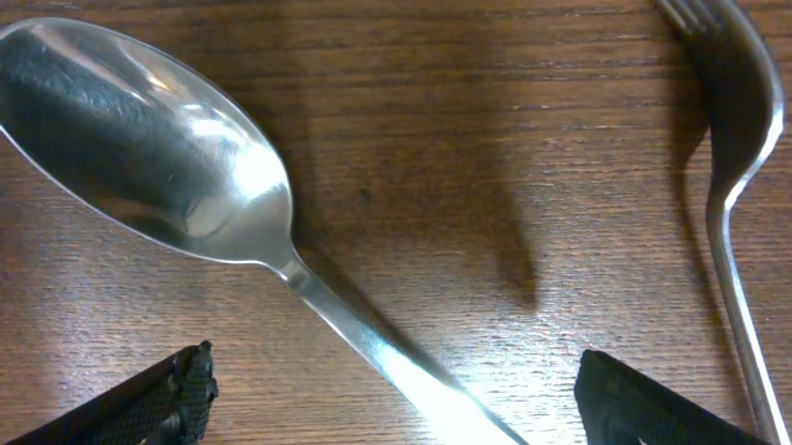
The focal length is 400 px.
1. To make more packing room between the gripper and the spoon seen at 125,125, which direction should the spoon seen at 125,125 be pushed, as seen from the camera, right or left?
left
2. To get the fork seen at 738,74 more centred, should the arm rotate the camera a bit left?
no
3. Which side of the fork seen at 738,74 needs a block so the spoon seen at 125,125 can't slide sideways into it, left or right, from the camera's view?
left
